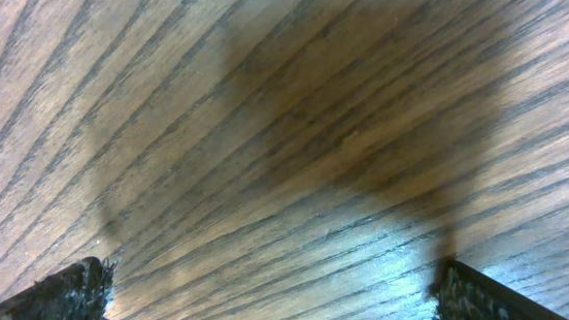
Which would the camera see as farther away: pixel (x=25, y=252) or pixel (x=344, y=87)?
Pixel (x=25, y=252).
How far back from the lens is pixel (x=168, y=92)?
About 8.7 centimetres.
What is the distance between the camera and pixel (x=448, y=145)?
About 8.2 centimetres.
